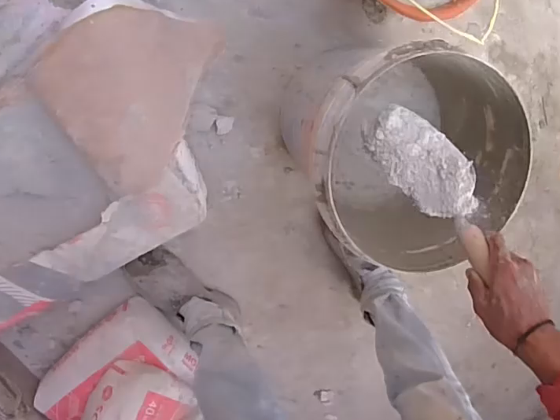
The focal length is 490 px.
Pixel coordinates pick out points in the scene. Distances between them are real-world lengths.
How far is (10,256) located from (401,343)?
2.343ft

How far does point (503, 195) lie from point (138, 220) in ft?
1.899

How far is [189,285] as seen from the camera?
0.914m

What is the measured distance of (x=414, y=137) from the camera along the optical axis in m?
0.581

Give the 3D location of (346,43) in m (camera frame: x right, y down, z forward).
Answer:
(0.121, -0.313, 0.863)

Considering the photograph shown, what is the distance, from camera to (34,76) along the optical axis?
66.5 centimetres

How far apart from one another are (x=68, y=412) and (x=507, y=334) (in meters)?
0.862

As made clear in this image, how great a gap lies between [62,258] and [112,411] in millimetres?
288

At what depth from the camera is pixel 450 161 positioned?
1.889ft

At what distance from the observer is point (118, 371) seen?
2.791 feet

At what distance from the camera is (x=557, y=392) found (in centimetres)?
40.4

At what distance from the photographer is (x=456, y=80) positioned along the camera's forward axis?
2.347ft

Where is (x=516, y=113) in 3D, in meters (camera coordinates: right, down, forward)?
(0.322, -0.139, 0.601)

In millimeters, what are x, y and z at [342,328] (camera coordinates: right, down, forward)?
(144, 275, 1099)

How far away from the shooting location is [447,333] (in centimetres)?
118.3

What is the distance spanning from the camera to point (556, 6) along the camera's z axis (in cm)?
92.0
